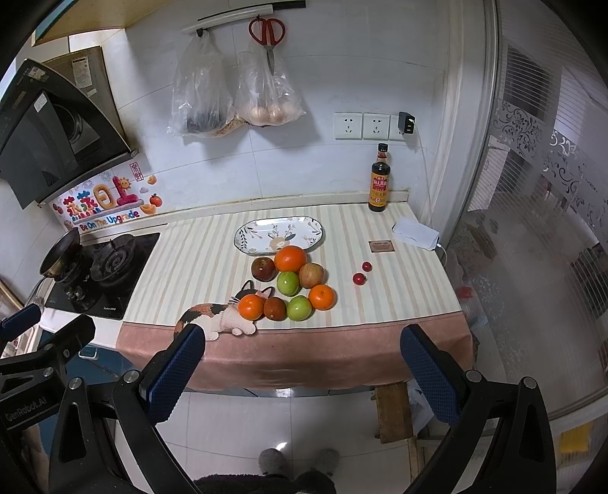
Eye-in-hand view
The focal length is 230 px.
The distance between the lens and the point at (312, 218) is 75 cm.
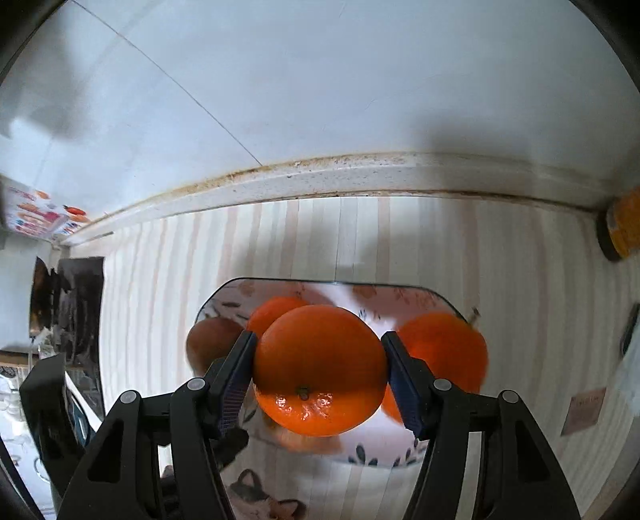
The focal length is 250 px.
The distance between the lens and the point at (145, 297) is 31 cm.
